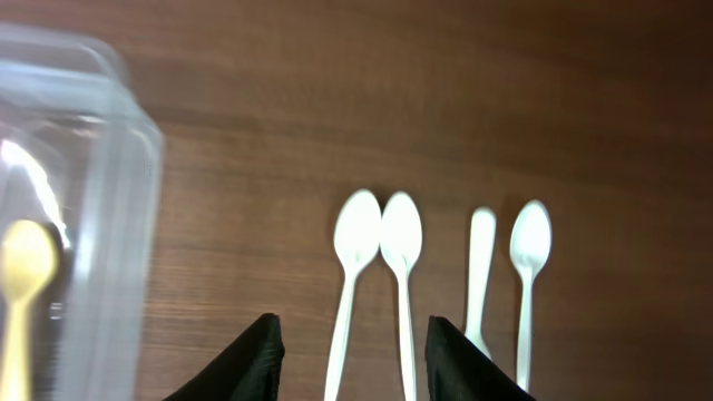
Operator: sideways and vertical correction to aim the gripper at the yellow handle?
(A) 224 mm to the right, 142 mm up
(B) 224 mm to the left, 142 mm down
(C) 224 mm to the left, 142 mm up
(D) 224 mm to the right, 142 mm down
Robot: B
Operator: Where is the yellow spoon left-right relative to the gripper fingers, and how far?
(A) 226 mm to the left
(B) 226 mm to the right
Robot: A
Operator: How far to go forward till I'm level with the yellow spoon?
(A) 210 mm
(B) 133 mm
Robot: B
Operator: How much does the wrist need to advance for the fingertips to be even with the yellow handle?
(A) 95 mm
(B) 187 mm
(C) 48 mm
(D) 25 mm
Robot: A
